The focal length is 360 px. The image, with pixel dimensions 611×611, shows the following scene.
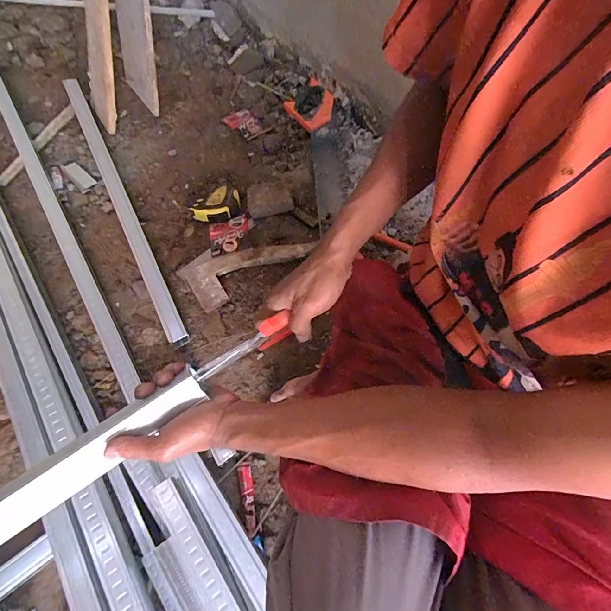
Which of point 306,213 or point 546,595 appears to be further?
point 306,213

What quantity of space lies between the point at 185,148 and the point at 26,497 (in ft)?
2.757

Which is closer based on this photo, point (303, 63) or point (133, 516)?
point (133, 516)

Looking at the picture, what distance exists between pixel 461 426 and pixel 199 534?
439mm

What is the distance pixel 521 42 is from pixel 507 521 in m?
0.356

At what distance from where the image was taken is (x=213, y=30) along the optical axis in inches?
41.76

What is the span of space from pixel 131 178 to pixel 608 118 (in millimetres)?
935

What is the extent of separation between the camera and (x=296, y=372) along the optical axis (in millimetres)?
672

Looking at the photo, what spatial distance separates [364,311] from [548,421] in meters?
0.226

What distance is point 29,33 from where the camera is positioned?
1112mm

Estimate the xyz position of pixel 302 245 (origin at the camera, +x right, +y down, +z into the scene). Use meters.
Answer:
(-0.007, -0.123, 0.731)

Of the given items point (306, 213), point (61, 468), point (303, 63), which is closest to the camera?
point (61, 468)

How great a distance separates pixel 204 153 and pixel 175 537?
84.8cm

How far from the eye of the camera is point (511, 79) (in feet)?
0.648

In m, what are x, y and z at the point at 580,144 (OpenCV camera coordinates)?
(0.131, -0.076, 0.169)

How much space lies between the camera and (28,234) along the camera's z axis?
0.794 meters

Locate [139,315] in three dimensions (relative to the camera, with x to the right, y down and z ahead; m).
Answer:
(-0.341, 0.020, 0.731)

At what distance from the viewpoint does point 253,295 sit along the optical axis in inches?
28.92

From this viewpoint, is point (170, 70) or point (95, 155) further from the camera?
point (170, 70)

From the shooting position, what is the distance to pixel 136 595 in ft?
1.541

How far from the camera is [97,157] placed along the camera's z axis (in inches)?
32.11

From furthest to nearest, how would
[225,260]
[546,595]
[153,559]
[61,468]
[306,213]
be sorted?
[306,213]
[225,260]
[153,559]
[61,468]
[546,595]

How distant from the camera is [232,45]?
1057 millimetres
